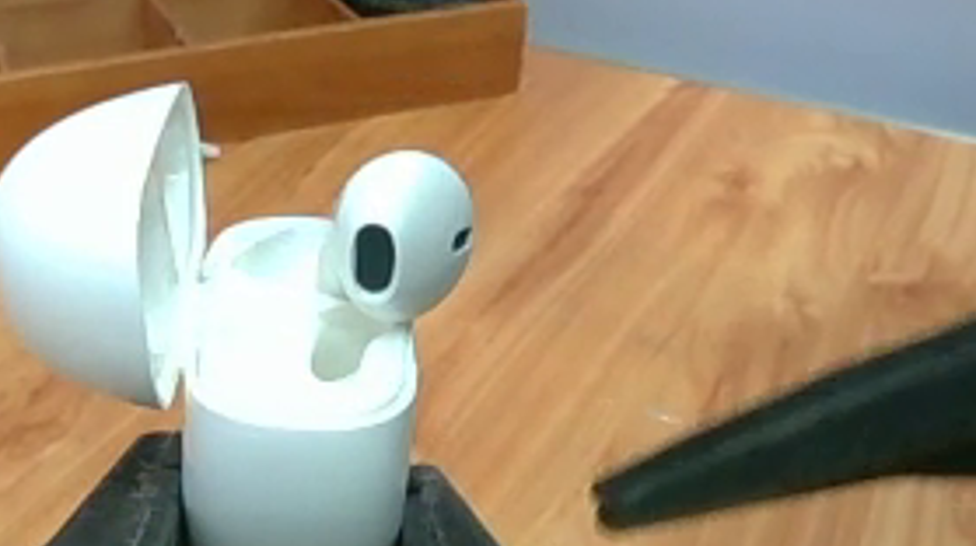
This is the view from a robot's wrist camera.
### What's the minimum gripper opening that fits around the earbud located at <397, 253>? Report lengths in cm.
1.3cm

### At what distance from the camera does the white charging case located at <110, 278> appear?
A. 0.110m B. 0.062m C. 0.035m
A

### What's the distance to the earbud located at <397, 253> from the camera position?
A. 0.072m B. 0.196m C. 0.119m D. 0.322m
C

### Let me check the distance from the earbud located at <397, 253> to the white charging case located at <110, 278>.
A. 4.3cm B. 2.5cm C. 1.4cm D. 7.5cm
B

